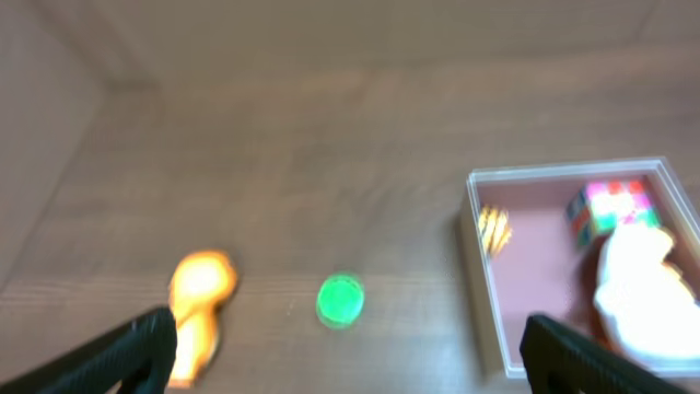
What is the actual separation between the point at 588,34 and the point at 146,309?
750mm

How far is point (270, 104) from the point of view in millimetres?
600

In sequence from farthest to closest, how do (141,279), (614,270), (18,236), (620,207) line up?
(18,236) > (141,279) > (620,207) > (614,270)

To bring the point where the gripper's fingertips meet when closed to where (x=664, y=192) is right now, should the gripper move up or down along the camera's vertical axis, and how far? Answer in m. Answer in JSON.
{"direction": "up", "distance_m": 0.040}

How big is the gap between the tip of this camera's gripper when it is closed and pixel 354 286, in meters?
0.31

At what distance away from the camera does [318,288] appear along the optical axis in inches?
16.98

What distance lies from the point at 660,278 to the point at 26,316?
725mm

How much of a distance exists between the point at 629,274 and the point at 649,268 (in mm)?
16

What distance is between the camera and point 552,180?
1.250 feet

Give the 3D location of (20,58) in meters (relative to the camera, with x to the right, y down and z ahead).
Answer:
(-0.485, -0.205, 0.517)

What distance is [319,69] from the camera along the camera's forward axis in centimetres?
61.9

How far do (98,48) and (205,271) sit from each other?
18.43 inches

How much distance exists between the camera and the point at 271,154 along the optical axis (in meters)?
0.55

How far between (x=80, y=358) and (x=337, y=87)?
578 mm

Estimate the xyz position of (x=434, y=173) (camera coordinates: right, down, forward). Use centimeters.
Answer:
(11.6, -3.4, 49.0)

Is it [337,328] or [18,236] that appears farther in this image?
[18,236]

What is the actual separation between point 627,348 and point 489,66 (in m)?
0.44

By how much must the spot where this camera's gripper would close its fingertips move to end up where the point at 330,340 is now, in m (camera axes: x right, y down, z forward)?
(-0.021, 0.127, 0.303)

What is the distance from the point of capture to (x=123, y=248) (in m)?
0.50

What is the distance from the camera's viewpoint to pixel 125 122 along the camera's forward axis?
0.63m

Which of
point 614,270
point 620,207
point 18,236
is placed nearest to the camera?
point 614,270

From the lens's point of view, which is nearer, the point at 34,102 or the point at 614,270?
the point at 614,270

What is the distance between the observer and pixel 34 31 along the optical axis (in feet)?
1.75

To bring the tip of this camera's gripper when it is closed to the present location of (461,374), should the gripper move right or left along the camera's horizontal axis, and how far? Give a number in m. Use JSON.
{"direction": "right", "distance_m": 0.115}

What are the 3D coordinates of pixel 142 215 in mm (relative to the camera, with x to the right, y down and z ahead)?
(-307, 25, 522)

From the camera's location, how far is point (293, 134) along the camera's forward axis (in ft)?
1.84

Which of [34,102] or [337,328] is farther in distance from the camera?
[34,102]
